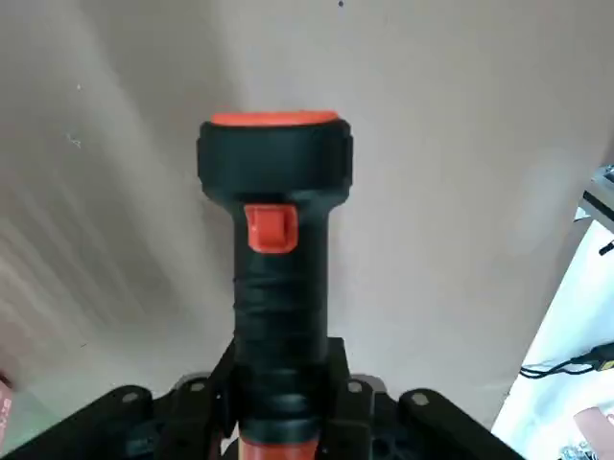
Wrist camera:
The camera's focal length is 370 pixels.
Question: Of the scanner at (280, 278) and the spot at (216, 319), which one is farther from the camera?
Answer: the spot at (216, 319)

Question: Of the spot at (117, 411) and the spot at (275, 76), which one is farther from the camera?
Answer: the spot at (275, 76)

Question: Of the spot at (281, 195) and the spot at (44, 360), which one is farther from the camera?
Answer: the spot at (44, 360)

